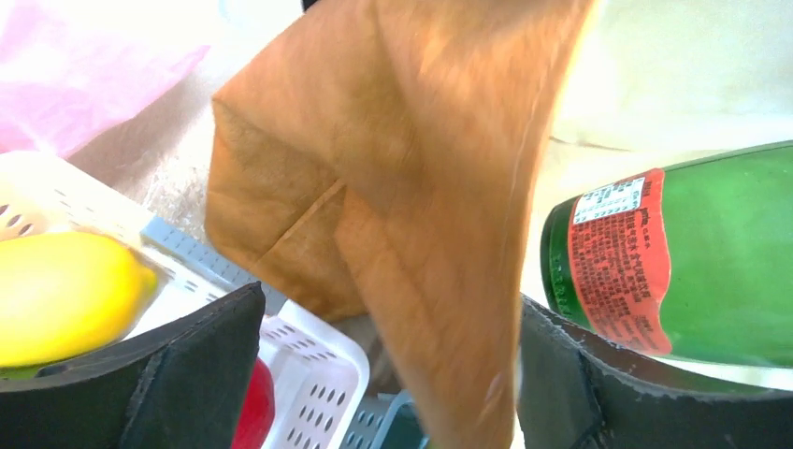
Q: If I'm looking through this camera, how far away is the brown paper bag at (383, 114)?
[A] 7.1cm
[B] 14.1cm
[C] 54.8cm
[D] 27.8cm
A: [B] 14.1cm
Q: How far would my fingertips travel in a straight line to get to the green bottle at (668, 247)?
[A] 9.3cm
[B] 4.5cm
A: [A] 9.3cm
Q: Is the pink bag at (86, 69) leftward or rightward of the gripper?
[A] right
[B] left
A: [B] left
